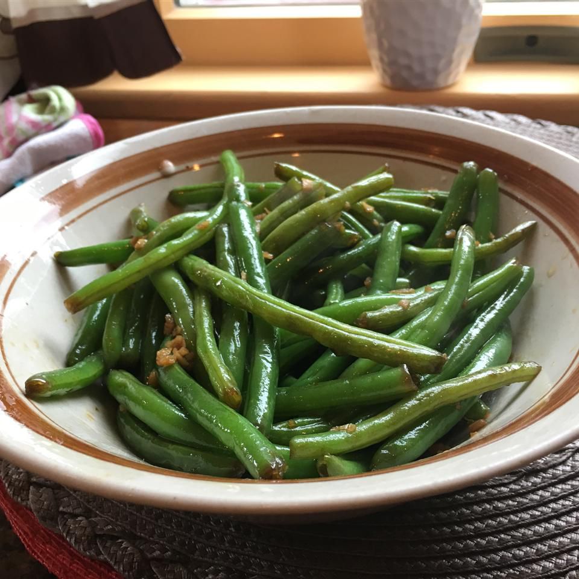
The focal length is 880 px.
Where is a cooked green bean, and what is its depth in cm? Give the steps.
Position in the image: (310, 321)
Endpoints: (180, 263), (438, 370)
Apparent span = sqrt((438 - 180)^2 + (370 - 263)^2) = 279 px
True span ≈ 8.4 cm
Distance = focal length * true span / apparent span = 880 * 8.4 / 279 = 26.5 cm
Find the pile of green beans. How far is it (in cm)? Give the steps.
Position in the image: (300, 324)
Endpoints: (29, 378), (528, 287)
Apparent span = sqrt((528 - 29)^2 + (378 - 287)^2) = 507 px
True span ≈ 16.1 cm
Distance = focal length * true span / apparent span = 880 * 16.1 / 507 = 27.9 cm
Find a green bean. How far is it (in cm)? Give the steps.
Position in the image: (257, 281)
Endpoints: (228, 151), (267, 430)
Apparent span = sqrt((267 - 228)^2 + (430 - 151)^2) = 282 px
True span ≈ 8.8 cm
Distance = focal length * true span / apparent span = 880 * 8.8 / 282 = 27.5 cm
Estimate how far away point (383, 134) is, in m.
0.355
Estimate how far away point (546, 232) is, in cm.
29.9
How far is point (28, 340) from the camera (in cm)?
27.7
